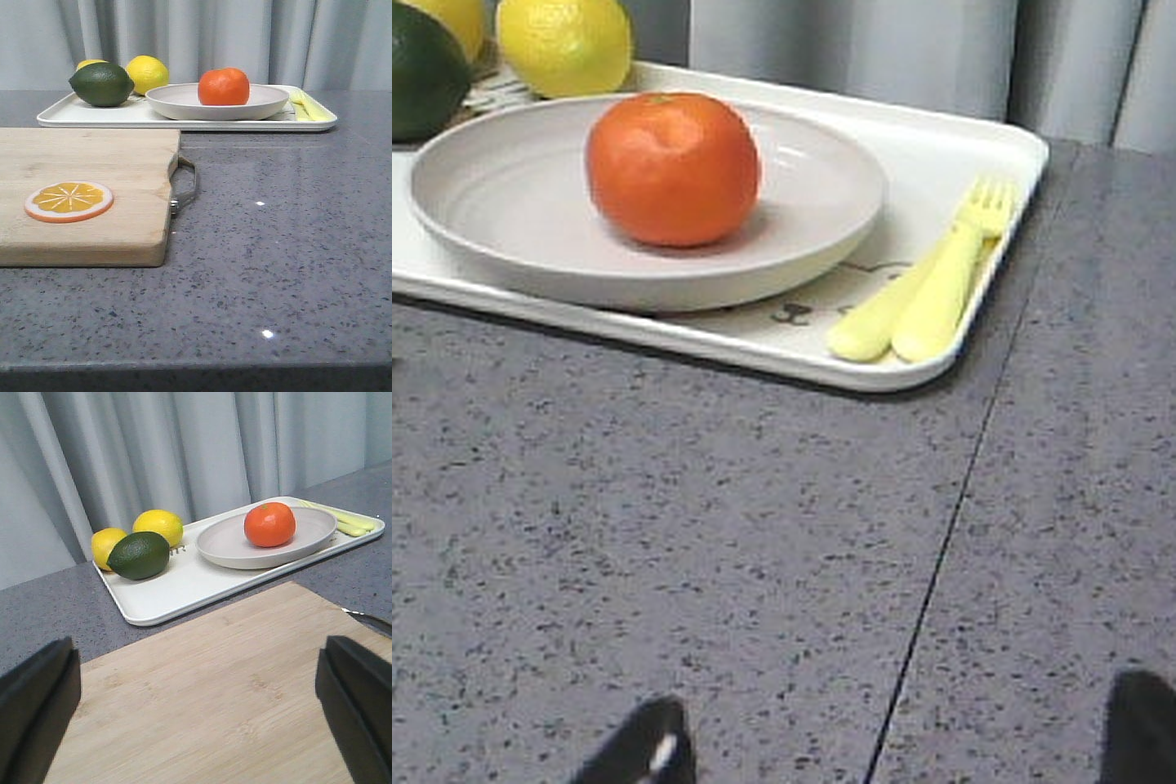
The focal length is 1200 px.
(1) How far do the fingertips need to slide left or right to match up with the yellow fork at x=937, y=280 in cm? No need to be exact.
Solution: Right by 2 centimetres
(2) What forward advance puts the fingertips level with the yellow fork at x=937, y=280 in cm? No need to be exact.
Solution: 37 centimetres
